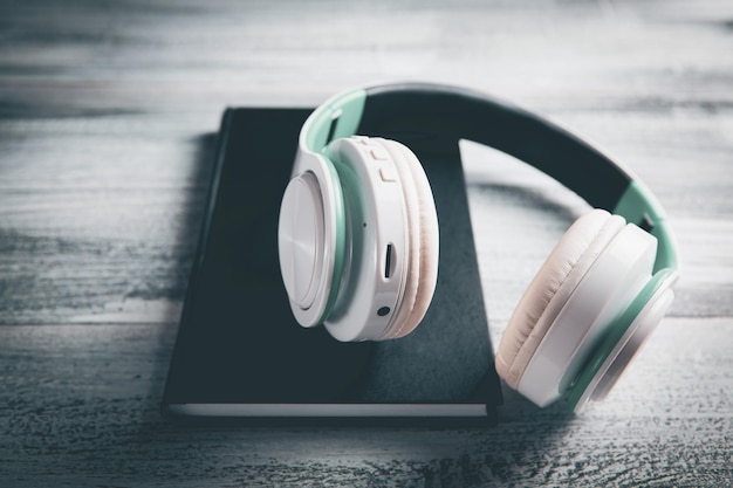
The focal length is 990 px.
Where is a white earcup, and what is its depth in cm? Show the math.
Pixel: (382, 241)
Opposite edges: (379, 339), (382, 141)
Size in the image = √((382 − 379)² + (339 − 141)²) = 198 px
Physical size ≈ 7.5 cm
Distance = focal length × physical size / size in the image = 990 × 7.5 / 198 = 37.5 cm
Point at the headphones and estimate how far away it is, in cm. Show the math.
Pixel: (397, 238)
Opposite edges: (292, 174), (668, 308)
Size in the image = √((668 − 292)² + (308 − 174)²) = 399 px
Physical size ≈ 15.3 cm
Distance = focal length × physical size / size in the image = 990 × 15.3 / 399 = 38.0 cm
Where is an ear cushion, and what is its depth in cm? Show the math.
Pixel: (417, 239)
Opposite edges: (412, 152), (415, 325)
Size in the image = √((415 − 412)² + (325 − 152)²) = 173 px
Physical size ≈ 6.5 cm
Distance = focal length × physical size / size in the image = 990 × 6.5 / 173 = 37.2 cm
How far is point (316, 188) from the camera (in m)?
0.39
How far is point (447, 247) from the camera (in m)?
0.47
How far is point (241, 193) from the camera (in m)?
0.48
